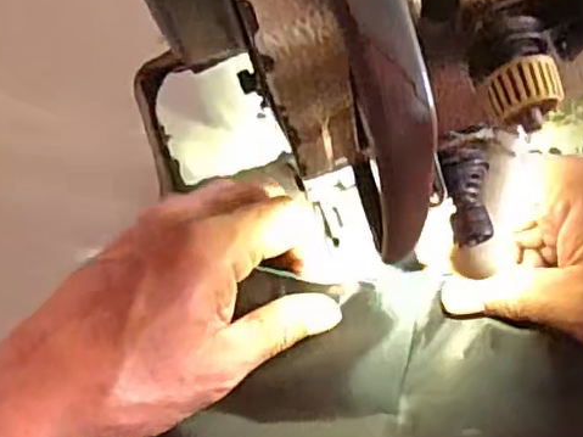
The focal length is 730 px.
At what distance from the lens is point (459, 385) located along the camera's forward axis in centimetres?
29.2

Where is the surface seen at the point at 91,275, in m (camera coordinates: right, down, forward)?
(-0.063, 0.020, 0.252)

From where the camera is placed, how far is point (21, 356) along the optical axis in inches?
9.67

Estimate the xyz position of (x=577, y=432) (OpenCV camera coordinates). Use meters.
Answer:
(0.117, 0.087, 0.275)

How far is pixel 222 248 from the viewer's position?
0.25m

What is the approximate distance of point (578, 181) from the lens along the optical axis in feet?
0.82

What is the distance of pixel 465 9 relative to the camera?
0.14 metres

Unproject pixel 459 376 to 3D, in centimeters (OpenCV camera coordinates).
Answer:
(7.1, 6.6, 29.3)

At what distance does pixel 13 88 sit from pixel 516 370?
0.951 ft

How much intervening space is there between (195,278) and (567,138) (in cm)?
20.0

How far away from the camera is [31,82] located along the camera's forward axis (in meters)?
0.42

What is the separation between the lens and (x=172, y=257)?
0.823 ft

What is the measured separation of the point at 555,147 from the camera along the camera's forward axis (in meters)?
0.34

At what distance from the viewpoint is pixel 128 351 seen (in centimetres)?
24.1
